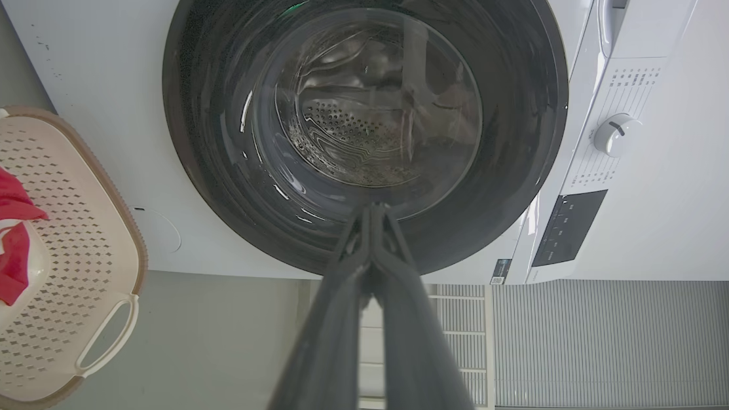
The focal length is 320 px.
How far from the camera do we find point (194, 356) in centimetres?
87.8

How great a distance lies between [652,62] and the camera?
362mm

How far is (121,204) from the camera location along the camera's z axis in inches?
17.50

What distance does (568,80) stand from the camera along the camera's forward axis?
0.340 meters

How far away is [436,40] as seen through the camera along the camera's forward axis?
0.378m

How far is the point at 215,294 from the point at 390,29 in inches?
34.78

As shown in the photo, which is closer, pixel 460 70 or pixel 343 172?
pixel 460 70

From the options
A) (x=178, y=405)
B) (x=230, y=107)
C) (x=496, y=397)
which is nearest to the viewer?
(x=230, y=107)

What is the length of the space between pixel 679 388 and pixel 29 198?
9.161 ft

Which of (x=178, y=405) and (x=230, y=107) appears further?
(x=178, y=405)

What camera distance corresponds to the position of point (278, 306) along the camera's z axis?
1.451 metres

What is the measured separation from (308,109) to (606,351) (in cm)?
217.0

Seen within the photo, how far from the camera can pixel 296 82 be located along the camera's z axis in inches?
17.90

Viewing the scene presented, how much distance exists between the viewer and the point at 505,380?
1851 mm

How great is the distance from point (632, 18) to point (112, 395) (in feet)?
3.327

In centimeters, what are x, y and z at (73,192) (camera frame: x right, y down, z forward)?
(-38.4, -1.7, 42.6)

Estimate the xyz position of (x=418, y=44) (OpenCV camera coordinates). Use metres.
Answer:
(0.067, -0.199, 0.388)

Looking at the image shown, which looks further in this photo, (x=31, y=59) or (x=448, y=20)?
(x=31, y=59)

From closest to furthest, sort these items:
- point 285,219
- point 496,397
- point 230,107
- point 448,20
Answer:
point 448,20 < point 230,107 < point 285,219 < point 496,397

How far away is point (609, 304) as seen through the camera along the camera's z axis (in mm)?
1684

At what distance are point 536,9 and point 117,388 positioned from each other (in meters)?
0.914

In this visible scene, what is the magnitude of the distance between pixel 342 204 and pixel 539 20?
1.204 feet

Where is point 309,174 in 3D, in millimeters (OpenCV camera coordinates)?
(-90, -50, 534)
